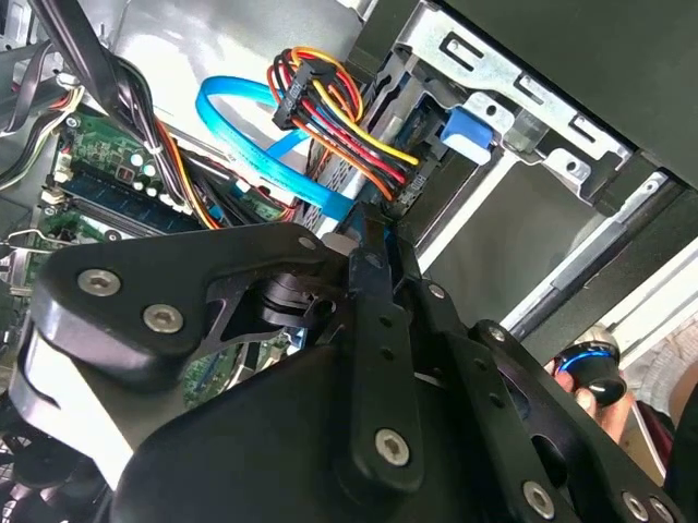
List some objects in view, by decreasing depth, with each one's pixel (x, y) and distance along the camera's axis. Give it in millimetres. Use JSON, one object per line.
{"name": "green motherboard", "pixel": [206, 377], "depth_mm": 375}
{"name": "green motherboard", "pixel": [69, 226], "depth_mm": 311}
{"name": "green motherboard", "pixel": [97, 144], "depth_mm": 282}
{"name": "multicolored wire bundle", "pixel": [46, 123], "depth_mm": 266}
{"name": "blue flat cable", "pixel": [291, 140], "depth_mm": 231}
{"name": "silver metal bracket", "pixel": [611, 229], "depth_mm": 150}
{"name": "silver metal bracket", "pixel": [573, 172], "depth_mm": 148}
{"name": "multicolored wire bundle", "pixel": [331, 111], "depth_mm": 148}
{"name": "blue plastic latch", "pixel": [462, 133], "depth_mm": 139}
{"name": "silver metal bracket", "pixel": [481, 105], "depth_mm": 134}
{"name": "silver metal bracket", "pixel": [431, 35], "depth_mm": 114}

